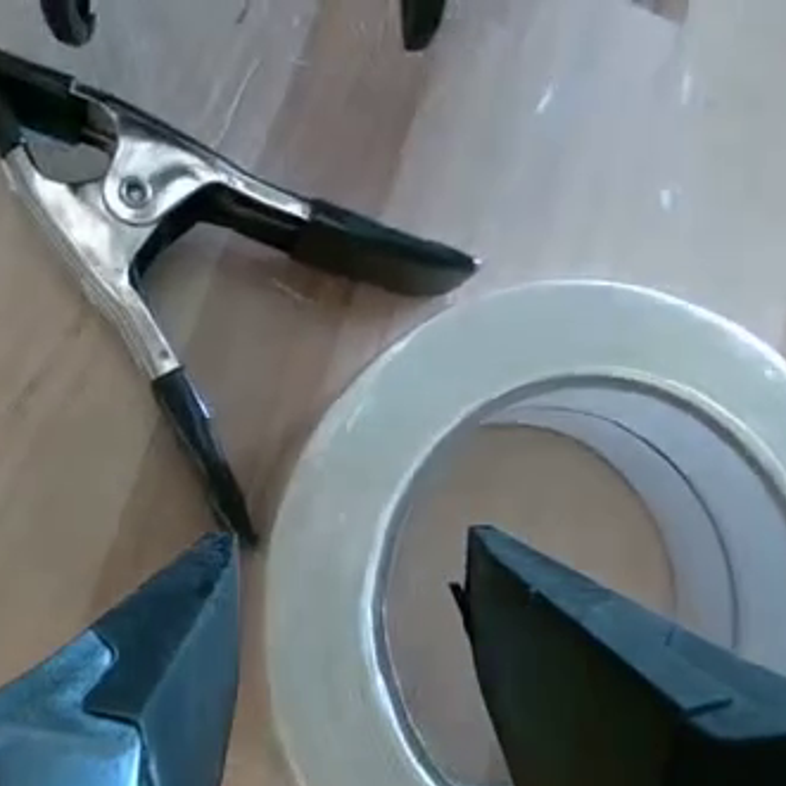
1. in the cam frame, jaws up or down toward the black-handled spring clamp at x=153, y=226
up
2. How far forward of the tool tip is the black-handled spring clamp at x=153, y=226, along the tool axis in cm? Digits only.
4.9
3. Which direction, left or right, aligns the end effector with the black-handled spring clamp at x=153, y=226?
left
